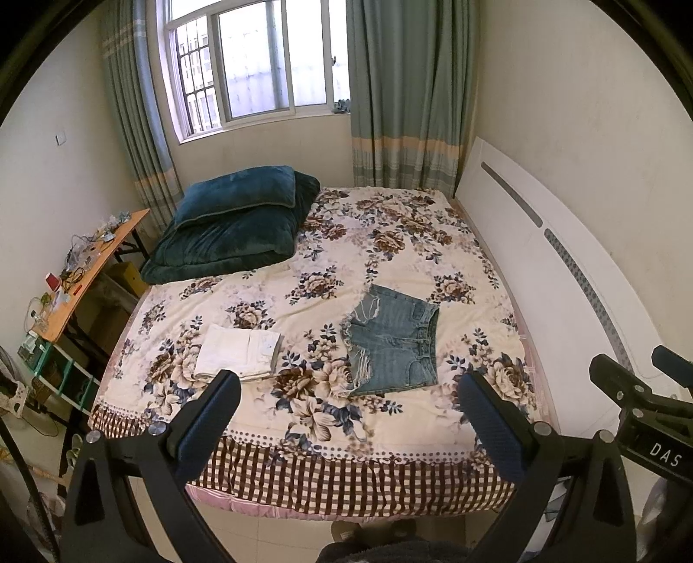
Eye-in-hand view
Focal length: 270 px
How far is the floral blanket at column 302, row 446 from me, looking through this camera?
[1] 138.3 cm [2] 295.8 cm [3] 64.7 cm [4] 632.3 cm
3

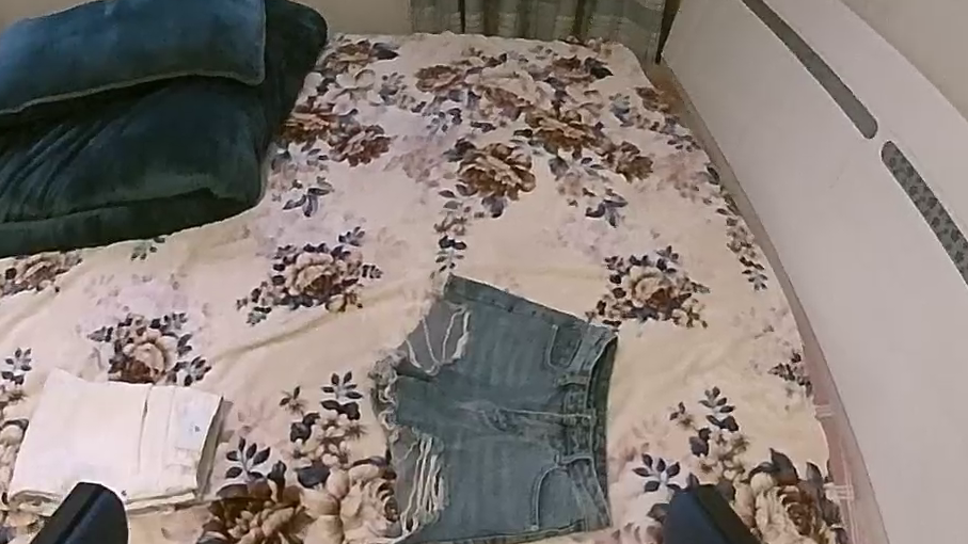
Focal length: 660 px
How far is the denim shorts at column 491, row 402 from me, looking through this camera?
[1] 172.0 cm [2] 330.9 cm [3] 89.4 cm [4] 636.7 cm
3

